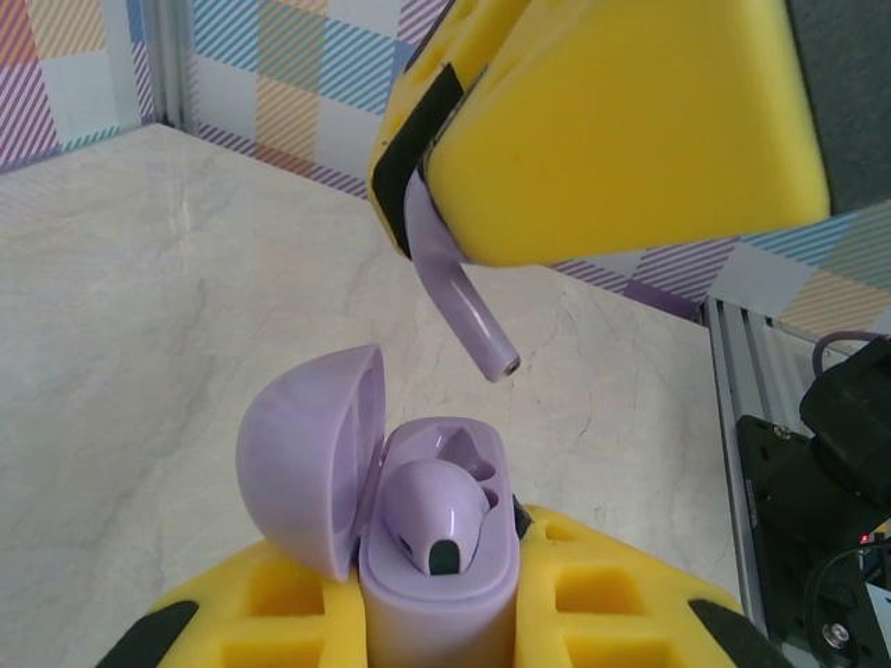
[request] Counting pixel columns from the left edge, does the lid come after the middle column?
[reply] no
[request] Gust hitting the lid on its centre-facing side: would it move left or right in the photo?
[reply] left
